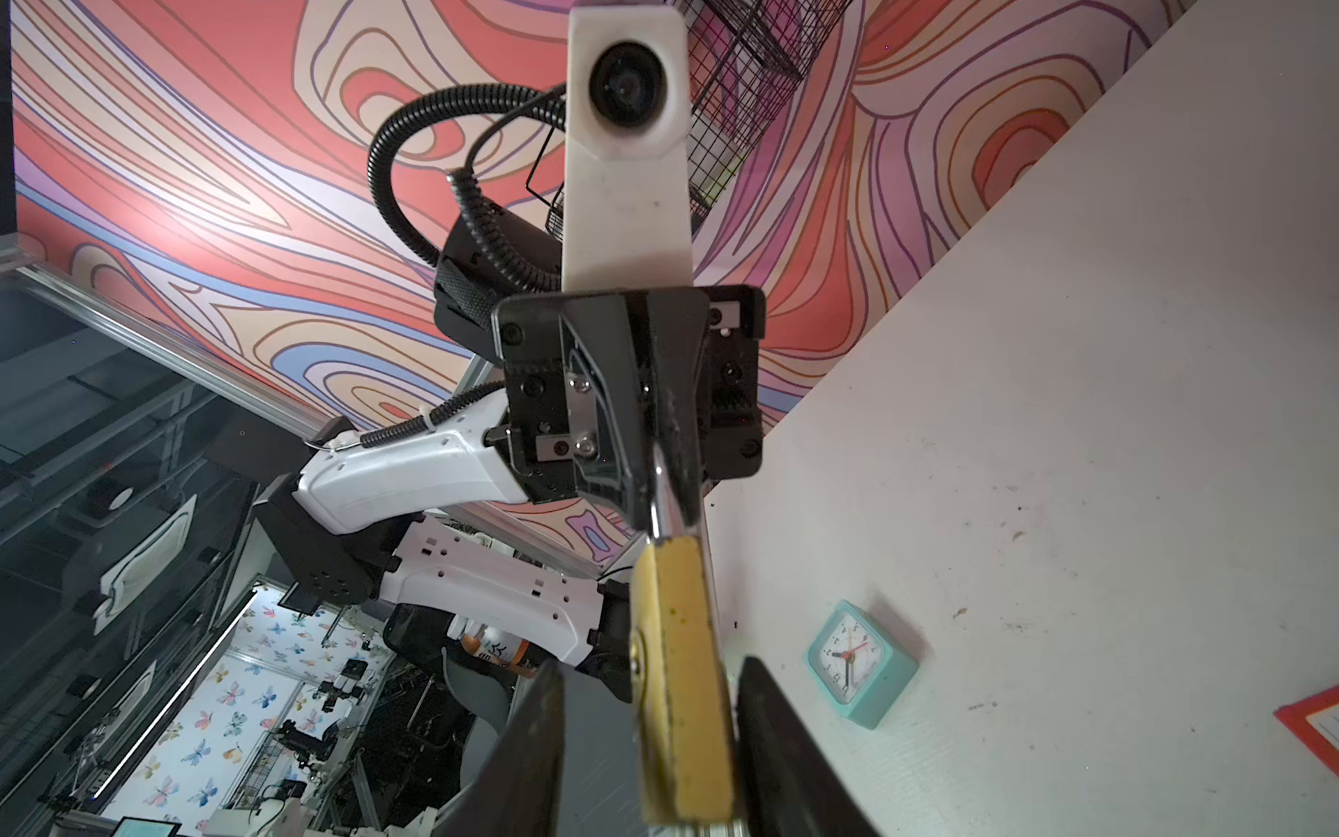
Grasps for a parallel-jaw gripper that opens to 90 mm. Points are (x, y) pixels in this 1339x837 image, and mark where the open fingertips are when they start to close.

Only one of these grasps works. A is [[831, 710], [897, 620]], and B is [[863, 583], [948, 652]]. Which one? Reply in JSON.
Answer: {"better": "A", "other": "misses"}

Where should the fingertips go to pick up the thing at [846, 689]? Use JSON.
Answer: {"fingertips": [[842, 725], [887, 612]]}

